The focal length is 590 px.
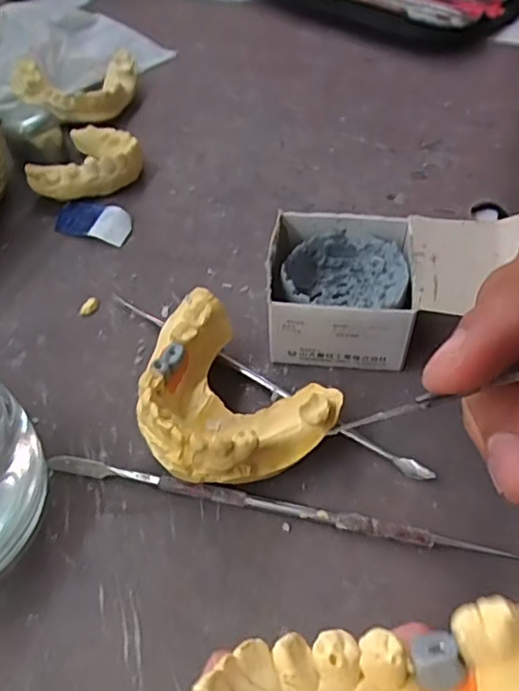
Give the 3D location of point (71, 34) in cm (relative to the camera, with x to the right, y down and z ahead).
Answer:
(-12.2, -20.2, 39.1)

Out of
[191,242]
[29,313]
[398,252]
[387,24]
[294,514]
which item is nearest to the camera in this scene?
[294,514]

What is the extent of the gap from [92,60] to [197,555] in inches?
12.78

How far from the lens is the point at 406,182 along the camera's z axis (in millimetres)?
317

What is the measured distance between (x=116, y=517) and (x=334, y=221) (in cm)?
14.5

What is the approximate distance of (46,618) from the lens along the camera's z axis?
181 mm

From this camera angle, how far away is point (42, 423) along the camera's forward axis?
227 mm

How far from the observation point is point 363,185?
1.034 ft

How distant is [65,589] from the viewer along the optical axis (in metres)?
0.186

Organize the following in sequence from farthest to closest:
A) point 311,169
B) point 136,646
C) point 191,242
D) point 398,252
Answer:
point 311,169, point 191,242, point 398,252, point 136,646

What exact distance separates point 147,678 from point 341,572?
0.218ft

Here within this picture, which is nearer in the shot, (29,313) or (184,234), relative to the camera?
(29,313)

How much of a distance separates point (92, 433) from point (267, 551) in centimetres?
8.0

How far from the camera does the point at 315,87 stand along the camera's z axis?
15.05 inches

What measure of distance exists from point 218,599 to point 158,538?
0.096ft

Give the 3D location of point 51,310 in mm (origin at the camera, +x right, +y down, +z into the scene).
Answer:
(-93, -15, 265)

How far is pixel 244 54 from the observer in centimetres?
40.0

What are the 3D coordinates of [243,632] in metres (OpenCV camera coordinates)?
(-0.005, 0.087, 0.176)

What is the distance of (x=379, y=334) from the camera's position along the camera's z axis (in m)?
0.222

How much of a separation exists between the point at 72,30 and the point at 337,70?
175 mm

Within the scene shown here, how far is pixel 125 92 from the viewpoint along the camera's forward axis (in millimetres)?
358

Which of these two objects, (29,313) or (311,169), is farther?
(311,169)

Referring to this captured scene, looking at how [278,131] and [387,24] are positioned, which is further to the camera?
[387,24]
